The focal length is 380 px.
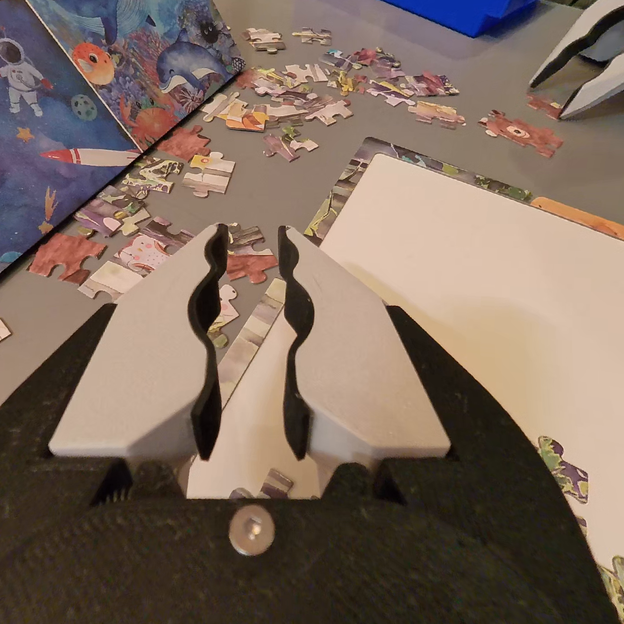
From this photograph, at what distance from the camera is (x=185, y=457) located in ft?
0.241

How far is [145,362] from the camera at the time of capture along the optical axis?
77 mm

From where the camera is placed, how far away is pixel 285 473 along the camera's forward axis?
175mm

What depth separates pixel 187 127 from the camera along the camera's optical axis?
27.6 cm

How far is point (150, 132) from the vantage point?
9.89 inches

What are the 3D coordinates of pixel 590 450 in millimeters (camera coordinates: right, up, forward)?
(124, -61, 209)

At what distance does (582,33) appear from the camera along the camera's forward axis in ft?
1.106

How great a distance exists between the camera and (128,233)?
0.218 meters

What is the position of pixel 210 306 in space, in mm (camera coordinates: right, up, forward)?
(-28, 2, 97)

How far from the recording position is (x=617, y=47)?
366 millimetres

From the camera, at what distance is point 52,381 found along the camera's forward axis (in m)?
0.070

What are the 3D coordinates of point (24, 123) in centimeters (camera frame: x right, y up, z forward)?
(-16.9, 11.0, 18.6)
